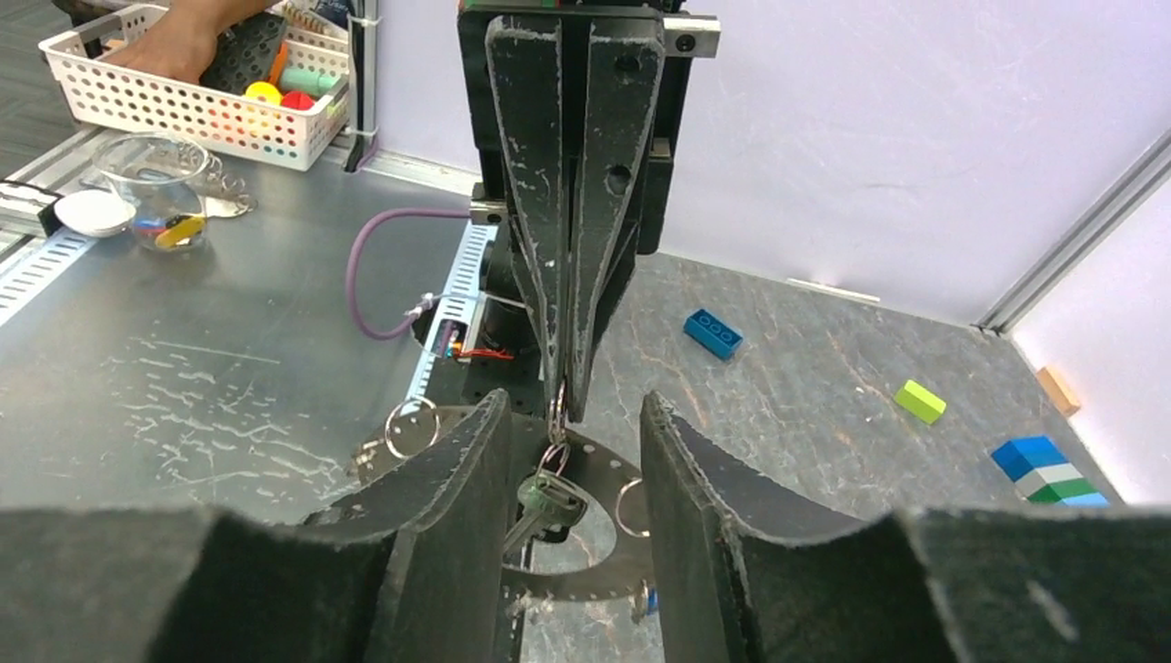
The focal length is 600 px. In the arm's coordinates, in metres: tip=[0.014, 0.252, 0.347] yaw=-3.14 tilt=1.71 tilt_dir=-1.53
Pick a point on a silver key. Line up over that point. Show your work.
Silver key: at (554, 503)
Going straight down, the gripper lands: below the picture
Error right in the picture ≈ 0.009 m
Error up in the picture ≈ 0.012 m
Picture right, in the arm's axes = (cos(yaw), sin(yaw)) = (cos(-3.14), sin(-3.14)) = (-1.000, -0.002)
Picture up, in the arm's axes = (-sin(yaw), cos(yaw)) = (0.002, -1.000)
Move = error right × picture right + error up × picture up = 0.009 × (-1.000, -0.002) + 0.012 × (0.002, -1.000) = (-0.009, -0.012) m
New position = tip + move = (0.014, 0.252) + (-0.009, -0.012) = (0.005, 0.240) m
Distance to move = √((-0.009)² + (-0.012)²) = 0.015 m
Lined up to begin with (within 0.02 m)? 0.015 < 0.02, so yes
